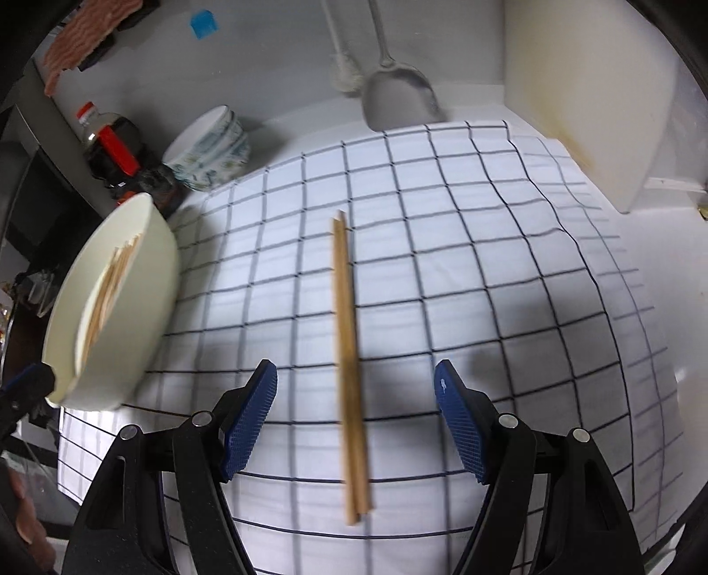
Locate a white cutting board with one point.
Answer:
[588, 89]

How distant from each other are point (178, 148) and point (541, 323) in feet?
1.516

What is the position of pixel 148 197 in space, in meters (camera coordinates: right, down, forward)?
(-0.239, -0.121, 0.230)

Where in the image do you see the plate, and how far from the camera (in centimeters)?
(146, 274), 19.1 centimeters

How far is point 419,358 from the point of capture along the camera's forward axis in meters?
0.168

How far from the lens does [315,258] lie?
0.741 ft

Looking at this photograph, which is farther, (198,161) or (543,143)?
(198,161)

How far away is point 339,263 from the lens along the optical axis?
21.3 centimetres

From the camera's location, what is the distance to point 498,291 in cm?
17.4

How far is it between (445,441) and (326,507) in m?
0.083

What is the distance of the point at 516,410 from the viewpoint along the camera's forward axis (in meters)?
0.135

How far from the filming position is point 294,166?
0.275 m

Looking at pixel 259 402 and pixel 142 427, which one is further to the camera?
pixel 142 427

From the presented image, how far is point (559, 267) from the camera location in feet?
0.542

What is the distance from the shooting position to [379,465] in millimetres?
140

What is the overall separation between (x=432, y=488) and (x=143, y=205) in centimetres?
42.6

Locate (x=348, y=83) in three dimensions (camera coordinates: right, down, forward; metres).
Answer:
(-0.010, -0.301, 0.287)

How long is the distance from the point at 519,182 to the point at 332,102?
0.284m

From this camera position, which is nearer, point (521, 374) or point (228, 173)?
point (521, 374)
